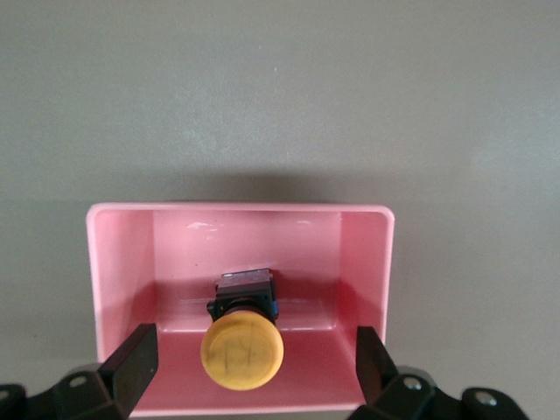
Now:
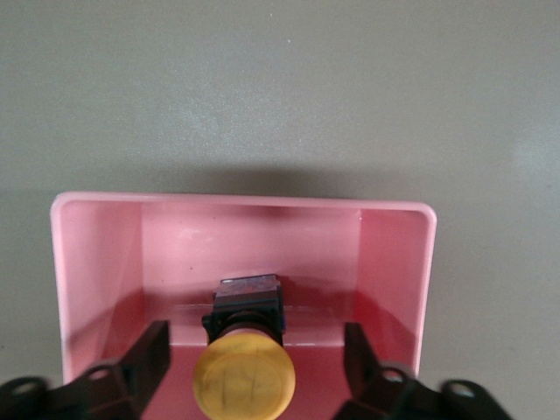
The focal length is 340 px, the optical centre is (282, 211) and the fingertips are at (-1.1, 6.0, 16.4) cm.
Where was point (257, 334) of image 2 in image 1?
[252, 314]
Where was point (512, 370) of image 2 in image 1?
[479, 348]
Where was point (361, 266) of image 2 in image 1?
[342, 260]
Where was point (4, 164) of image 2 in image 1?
[36, 179]
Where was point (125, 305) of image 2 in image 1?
[141, 296]
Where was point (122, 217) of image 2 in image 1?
[138, 222]
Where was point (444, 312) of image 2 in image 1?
[418, 299]
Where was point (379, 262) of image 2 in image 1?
[355, 256]
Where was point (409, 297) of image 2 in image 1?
[377, 284]
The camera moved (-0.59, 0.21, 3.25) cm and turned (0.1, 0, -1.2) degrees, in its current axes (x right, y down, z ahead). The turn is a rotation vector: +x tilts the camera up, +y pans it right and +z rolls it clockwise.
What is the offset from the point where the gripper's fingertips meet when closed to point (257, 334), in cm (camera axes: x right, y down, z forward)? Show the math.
Same point in image 1: (252, 314)
Lens distortion: small
Corrected for the turn = (252, 314) rotated by (-0.1, 0, 1.2) degrees = (250, 314)
Disparity in y = 314 - 334 = -20 px
Pixels from centre = 314 - 211 = 103 px
Depth = (focal length × move down - pixels from centre × move ahead) / disparity = (340 × 0.21 - 103 × 3.25) / (-20) = (71.4 - 334.75) / (-20) = -263.35 / (-20) = 13.2 cm
Right of the camera = (x - centre x) × depth / focal length = (257 - 282) × 13.2 / 340 = -1.0 cm
Down from the camera = (y - centre y) × depth / focal length = (334 - 211) × 13.2 / 340 = 4.8 cm
From the fingertips = (right, down, depth) - fingertips = (-1.0, 4.8, 13.2) - (-1.1, 6.0, 16.4) = (0.1, -1.2, -3.2) cm
Between the fingers? maybe
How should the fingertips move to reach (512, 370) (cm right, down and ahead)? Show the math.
Same point in image 1: (479, 348)
Lens distortion: small
Corrected for the turn = (479, 348) rotated by (-0.1, 0, 1.2) degrees = (476, 353)
Disparity in x = 476 - 512 = -36 px
Pixels from centre = 476 - 282 = 194 px
Depth = (focal length × move right - pixels from centre × move ahead) / disparity = (340 × (-0.59) - 194 × 3.25) / (-36) = (-200.6 - 630.5) / (-36) = -831.1 / (-36) = 23.1 cm
Right of the camera ≈ 15.8 cm
Down from the camera ≈ 11.0 cm
From the fingertips = (right, down, depth) - fingertips = (15.8, 11.0, 23.1) - (-1.1, 6.0, 16.4) = (16.9, 5.0, 6.7) cm
Between the fingers? no
